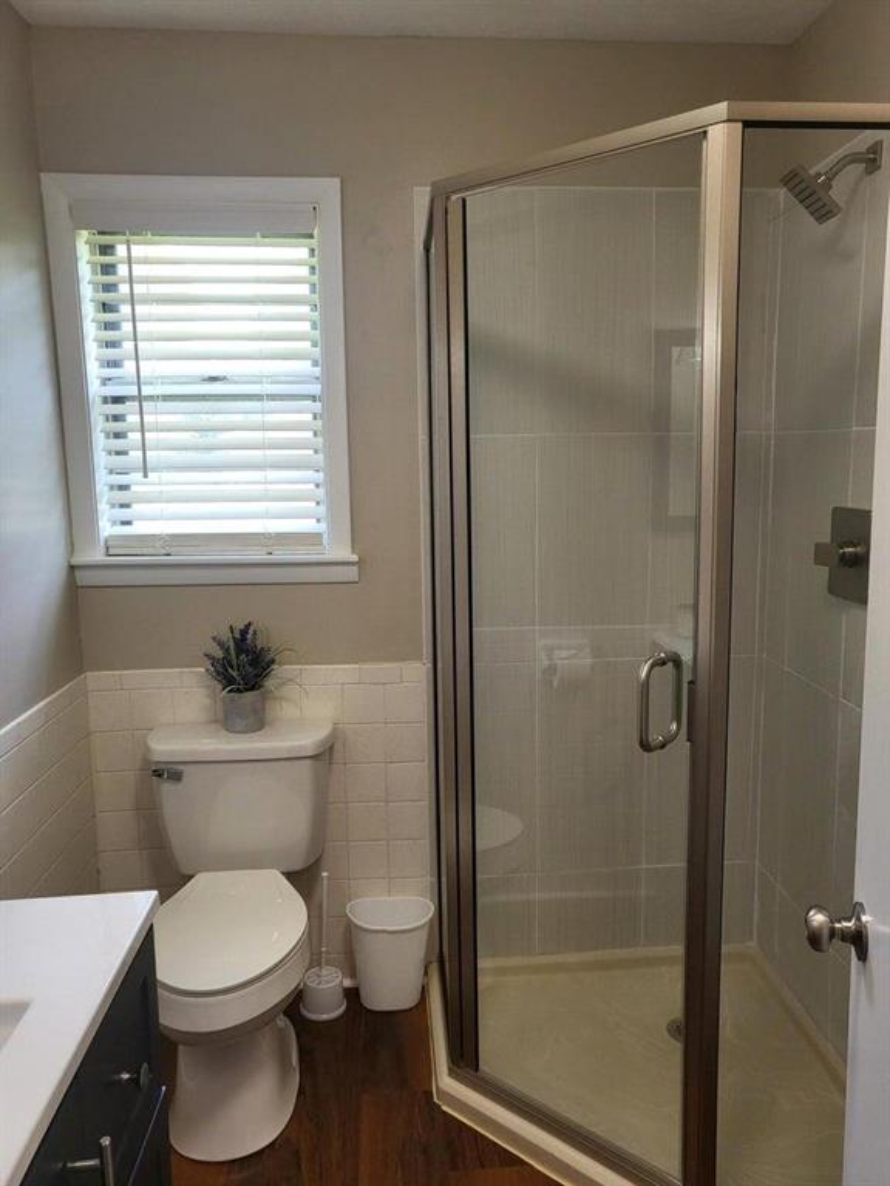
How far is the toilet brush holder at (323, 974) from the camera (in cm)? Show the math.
Edge pixels: (323, 871), (322, 1022)
Physical span ≈ 39.7 cm
Apparent span = √((323 − 322)² + (1022 − 871)²) = 151 px
Focal length ≈ 890 px
Depth = focal length × physical span / apparent span = 890 × 39.7 / 151 = 234.0 cm
